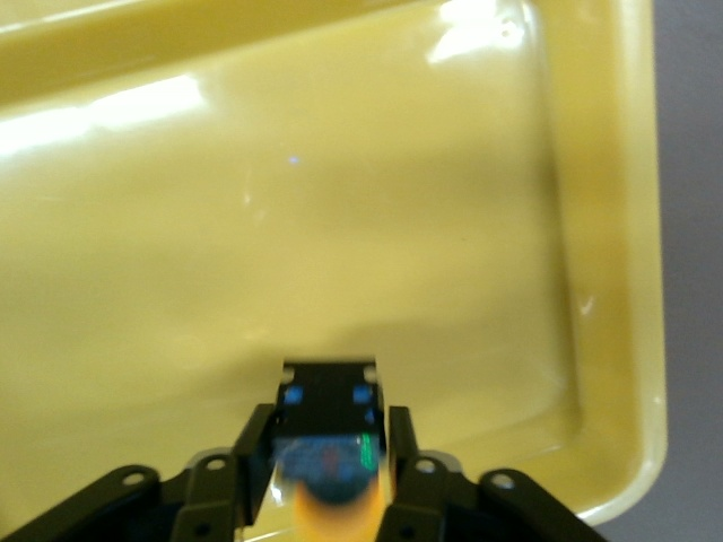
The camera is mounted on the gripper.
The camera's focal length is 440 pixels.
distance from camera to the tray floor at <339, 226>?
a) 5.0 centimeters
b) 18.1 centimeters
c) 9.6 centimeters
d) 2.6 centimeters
b)
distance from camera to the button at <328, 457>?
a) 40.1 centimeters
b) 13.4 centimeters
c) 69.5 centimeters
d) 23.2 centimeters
b)
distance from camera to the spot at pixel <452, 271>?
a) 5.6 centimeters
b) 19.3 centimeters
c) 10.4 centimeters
b)
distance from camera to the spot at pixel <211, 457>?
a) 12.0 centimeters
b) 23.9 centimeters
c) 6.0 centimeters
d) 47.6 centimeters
a)
